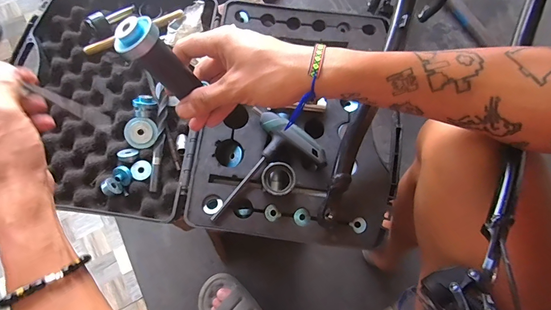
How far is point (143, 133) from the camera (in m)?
0.42
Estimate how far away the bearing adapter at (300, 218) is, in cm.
40.4
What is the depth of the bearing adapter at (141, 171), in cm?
41.6
